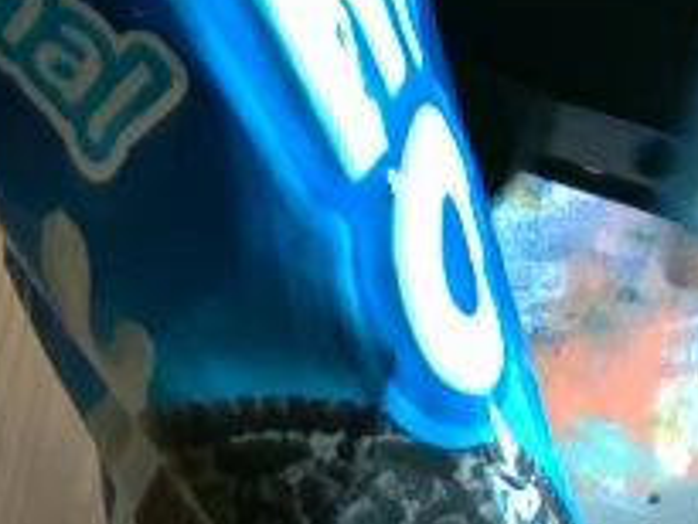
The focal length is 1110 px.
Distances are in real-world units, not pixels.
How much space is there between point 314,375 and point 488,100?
0.104 m

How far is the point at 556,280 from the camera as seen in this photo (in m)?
1.045

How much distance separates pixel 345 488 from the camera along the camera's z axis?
71mm

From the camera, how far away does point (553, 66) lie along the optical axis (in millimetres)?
166

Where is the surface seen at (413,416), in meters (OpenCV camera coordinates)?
(0.004, 0.010, 0.071)

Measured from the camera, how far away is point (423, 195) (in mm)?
73

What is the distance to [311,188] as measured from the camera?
0.070m

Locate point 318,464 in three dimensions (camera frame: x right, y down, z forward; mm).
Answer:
(-2, 13, 71)

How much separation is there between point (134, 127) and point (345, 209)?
0.015 meters

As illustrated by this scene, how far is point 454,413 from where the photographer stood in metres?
0.073

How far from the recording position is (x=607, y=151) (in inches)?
6.71

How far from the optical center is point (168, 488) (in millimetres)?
74

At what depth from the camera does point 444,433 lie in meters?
0.072

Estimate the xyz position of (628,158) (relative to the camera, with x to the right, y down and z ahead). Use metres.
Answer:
(0.043, -0.015, 0.170)

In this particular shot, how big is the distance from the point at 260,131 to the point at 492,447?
2.6cm

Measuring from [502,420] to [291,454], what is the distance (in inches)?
0.59
